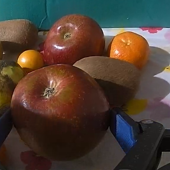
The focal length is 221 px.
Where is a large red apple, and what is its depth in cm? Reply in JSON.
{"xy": [60, 110], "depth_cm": 11.6}
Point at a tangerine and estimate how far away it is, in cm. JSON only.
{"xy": [128, 48], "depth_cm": 21.3}
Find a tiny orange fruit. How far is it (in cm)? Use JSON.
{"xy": [30, 60], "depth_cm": 23.8}
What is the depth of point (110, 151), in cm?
17.5
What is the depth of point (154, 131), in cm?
8.3
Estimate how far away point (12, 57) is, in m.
0.278
